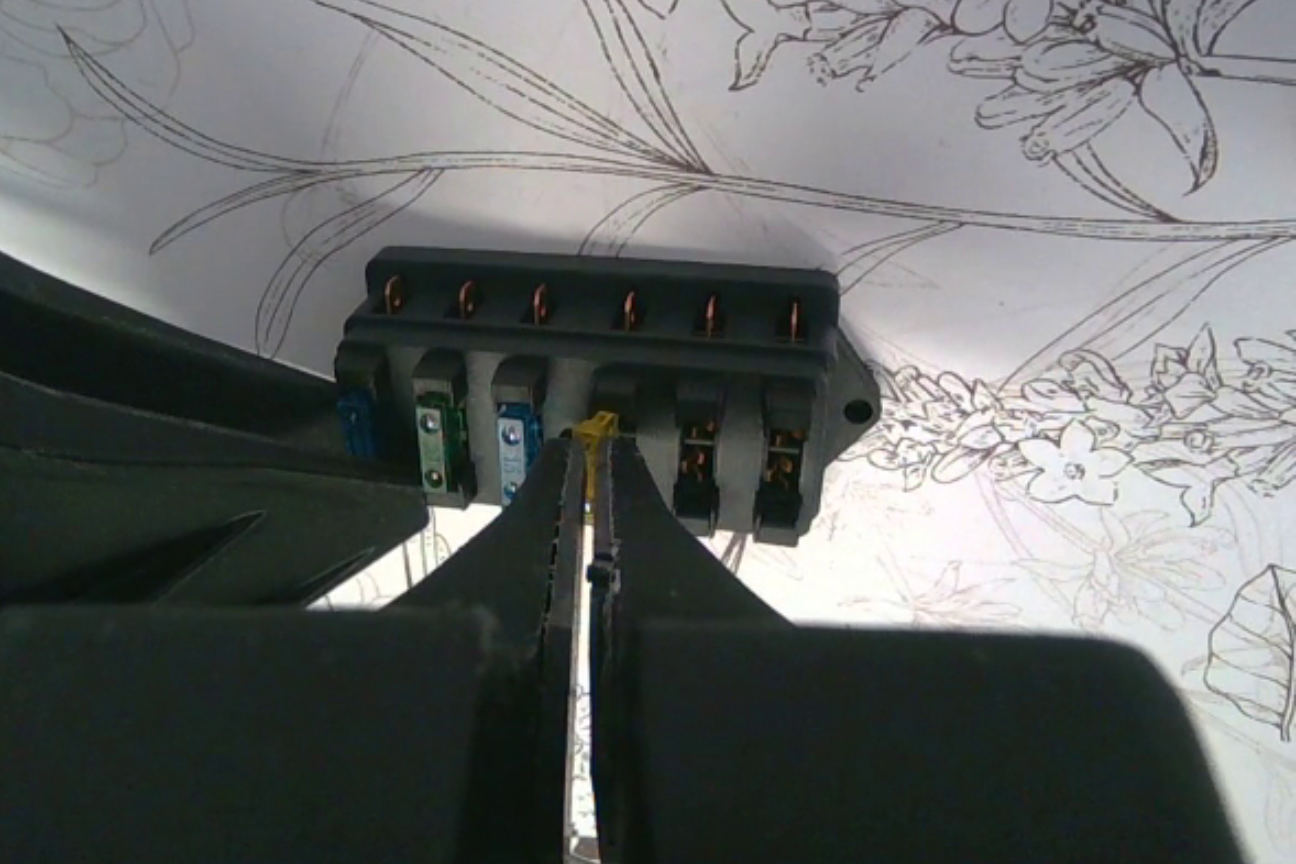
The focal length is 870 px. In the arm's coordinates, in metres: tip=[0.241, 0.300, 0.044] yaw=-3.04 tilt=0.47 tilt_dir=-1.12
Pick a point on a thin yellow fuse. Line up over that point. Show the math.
Thin yellow fuse: pixel (599, 427)
Going straight down, the gripper lands at: (580, 424)
Offset right in the image: about 0.006 m
Offset up in the image: about 0.005 m
Image right, in the arm's axes = (cos(yaw), sin(yaw)) = (cos(-3.04), sin(-3.04)) = (-0.995, -0.101)
Image up, in the arm's axes = (-sin(yaw), cos(yaw)) = (0.101, -0.995)
Move = offset right * image right + offset up * image up = 0.006 * (-0.995, -0.101) + 0.005 * (0.101, -0.995) = (-0.005, -0.006) m
Target = tip + move = (0.241, 0.300) + (-0.005, -0.006) = (0.236, 0.294) m
Distance to move = sqrt((-0.005)^2 + (-0.006)^2) = 0.008 m
Lined up before the move (within 0.02 m)? 0.008 < 0.02, so yes
